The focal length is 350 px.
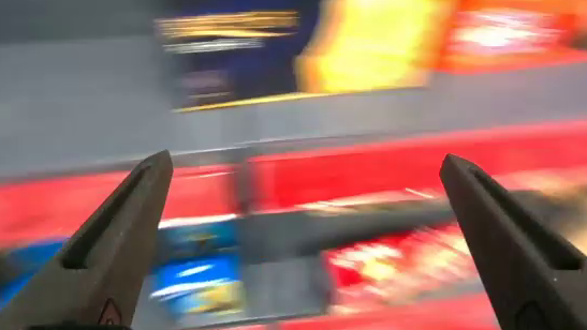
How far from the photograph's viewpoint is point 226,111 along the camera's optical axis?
243mm

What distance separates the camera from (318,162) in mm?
226

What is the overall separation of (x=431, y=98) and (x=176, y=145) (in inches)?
7.00

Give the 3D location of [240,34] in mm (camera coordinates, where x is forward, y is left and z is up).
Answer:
(205, 31, 76)

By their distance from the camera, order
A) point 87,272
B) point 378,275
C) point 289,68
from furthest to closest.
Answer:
point 378,275 > point 289,68 > point 87,272

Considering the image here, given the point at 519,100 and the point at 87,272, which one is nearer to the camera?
the point at 87,272

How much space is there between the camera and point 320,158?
8.85 inches

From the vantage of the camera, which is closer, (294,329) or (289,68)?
(289,68)

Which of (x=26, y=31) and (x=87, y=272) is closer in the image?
(x=87, y=272)

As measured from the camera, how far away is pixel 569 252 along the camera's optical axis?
8.0 cm

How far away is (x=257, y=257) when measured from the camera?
1.953 feet

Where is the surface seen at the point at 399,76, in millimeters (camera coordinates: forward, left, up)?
(250, -74, 62)

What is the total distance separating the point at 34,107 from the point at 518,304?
0.974ft

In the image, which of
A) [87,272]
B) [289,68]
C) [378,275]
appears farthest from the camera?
[378,275]

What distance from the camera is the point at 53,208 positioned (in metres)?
0.216

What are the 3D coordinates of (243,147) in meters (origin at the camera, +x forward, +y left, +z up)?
(0.224, 0.033, 0.011)

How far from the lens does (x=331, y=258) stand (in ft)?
1.620

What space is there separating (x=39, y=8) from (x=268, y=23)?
258mm

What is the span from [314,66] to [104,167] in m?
0.149

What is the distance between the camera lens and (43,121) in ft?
0.774

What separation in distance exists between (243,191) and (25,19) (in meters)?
0.267

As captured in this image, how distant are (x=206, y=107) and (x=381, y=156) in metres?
0.123

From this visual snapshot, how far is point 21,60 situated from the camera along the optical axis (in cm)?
27.6
